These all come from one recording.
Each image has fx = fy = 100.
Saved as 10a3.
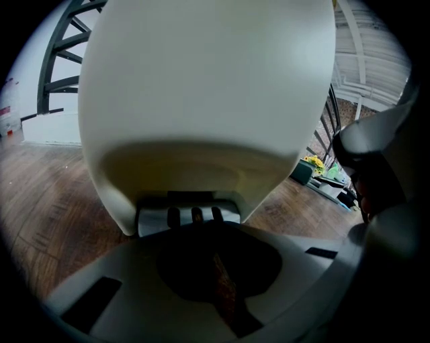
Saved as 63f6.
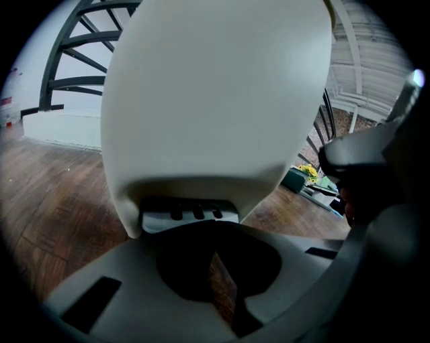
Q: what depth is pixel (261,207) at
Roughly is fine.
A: 29cm.
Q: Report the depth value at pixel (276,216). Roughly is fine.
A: 27cm.
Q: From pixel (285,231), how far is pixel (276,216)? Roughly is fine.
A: 6cm.
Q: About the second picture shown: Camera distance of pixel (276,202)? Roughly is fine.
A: 35cm.
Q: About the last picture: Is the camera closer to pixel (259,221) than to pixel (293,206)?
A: Yes.
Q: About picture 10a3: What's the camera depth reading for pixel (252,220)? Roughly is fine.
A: 19cm.
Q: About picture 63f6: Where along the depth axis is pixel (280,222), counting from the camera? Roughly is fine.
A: 25cm.
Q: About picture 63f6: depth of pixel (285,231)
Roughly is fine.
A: 22cm.
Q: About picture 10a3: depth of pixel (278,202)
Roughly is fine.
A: 27cm.
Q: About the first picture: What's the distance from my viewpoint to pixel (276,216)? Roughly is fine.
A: 21cm.
